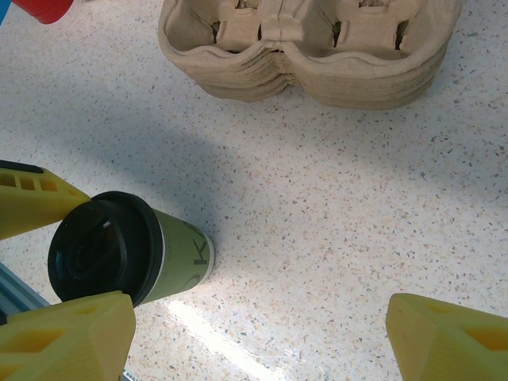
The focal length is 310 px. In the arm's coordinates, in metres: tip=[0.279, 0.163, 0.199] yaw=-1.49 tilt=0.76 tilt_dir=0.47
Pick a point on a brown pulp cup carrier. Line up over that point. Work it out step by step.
Brown pulp cup carrier: at (357, 53)
Spot straight below the gripper: (335, 280)
Offset right in the picture ≈ 0.036 m
Offset up in the picture ≈ 0.142 m
Picture right, in the arm's axes = (cos(yaw), sin(yaw)) = (cos(-1.49), sin(-1.49)) = (0.081, -0.997)
Picture up, in the arm's axes = (-sin(yaw), cos(yaw)) = (0.997, 0.081)
Move = offset right × picture right + offset up × picture up = 0.036 × (0.081, -0.997) + 0.142 × (0.997, 0.081) = (0.144, -0.024) m
Goal = tip + move = (0.279, 0.163) + (0.144, -0.024) = (0.423, 0.139) m
Distance to move = √(0.144² + (-0.024)²) = 0.146 m
Lined up to begin with (within 0.02 m)? 0.146 ≥ 0.02, so no
